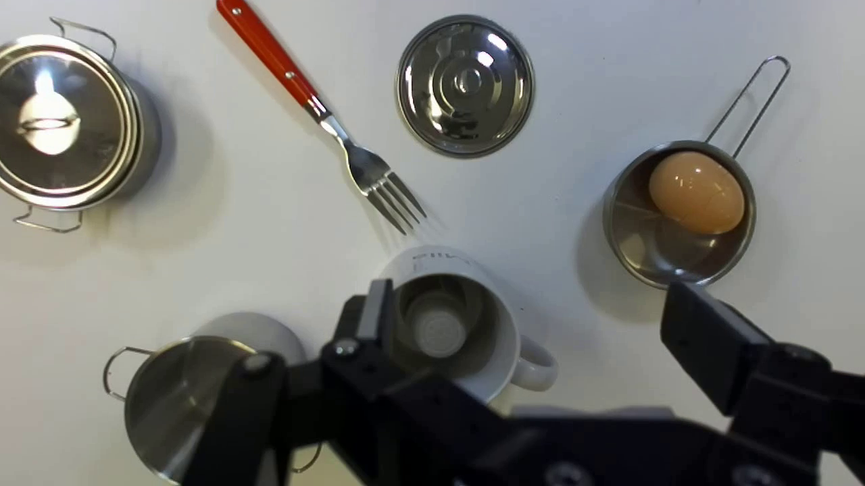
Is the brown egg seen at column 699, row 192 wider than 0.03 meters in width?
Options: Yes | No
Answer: Yes
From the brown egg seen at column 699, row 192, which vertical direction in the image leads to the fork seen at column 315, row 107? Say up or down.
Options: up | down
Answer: up
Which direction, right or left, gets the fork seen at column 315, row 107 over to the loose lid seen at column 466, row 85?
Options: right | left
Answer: right
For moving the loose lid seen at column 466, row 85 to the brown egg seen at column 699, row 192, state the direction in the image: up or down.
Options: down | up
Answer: down
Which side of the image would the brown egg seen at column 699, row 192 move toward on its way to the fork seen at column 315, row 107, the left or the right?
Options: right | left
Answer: left
